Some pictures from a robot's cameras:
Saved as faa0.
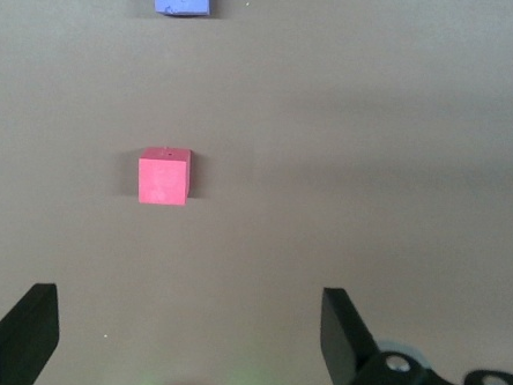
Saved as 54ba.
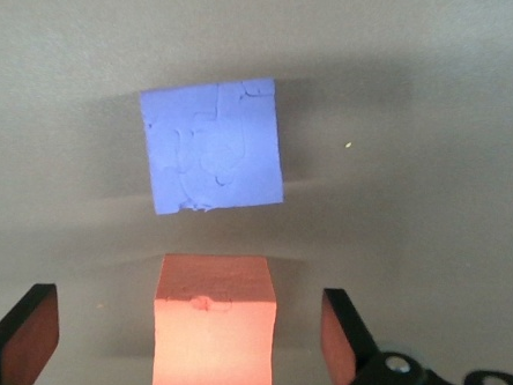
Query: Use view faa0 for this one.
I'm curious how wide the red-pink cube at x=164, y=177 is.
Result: 6.6 cm
